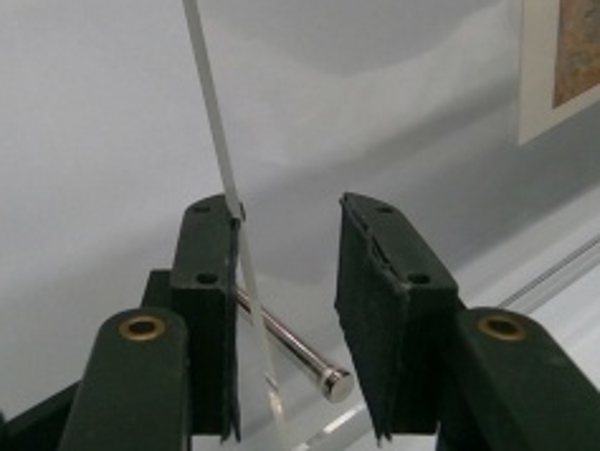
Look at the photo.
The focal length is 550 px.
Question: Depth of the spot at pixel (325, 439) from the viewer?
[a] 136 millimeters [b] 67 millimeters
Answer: [a] 136 millimeters

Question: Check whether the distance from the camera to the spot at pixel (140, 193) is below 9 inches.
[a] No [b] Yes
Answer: [b] Yes

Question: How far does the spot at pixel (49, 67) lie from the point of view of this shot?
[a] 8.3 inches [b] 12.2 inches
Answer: [a] 8.3 inches

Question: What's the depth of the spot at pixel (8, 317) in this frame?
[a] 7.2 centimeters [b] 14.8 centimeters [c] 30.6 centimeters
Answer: [b] 14.8 centimeters

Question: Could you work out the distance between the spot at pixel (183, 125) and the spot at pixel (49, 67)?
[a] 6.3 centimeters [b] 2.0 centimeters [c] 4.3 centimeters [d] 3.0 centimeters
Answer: [a] 6.3 centimeters

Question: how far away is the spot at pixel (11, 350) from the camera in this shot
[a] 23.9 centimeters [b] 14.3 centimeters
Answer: [b] 14.3 centimeters

